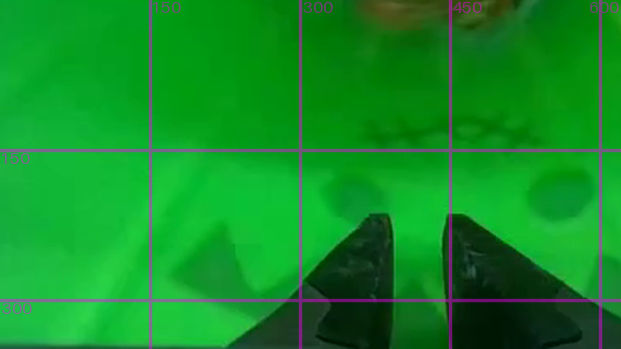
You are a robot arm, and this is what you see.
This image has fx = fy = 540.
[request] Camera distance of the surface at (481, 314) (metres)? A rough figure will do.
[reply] 0.08
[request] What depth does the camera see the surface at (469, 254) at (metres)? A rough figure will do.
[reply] 0.08
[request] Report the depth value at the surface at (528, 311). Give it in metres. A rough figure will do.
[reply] 0.07
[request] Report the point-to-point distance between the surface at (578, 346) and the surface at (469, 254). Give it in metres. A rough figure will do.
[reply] 0.03
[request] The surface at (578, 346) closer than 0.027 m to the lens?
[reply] no
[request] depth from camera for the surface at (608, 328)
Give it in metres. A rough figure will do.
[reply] 0.06
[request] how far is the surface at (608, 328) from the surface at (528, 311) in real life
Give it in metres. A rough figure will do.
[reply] 0.01
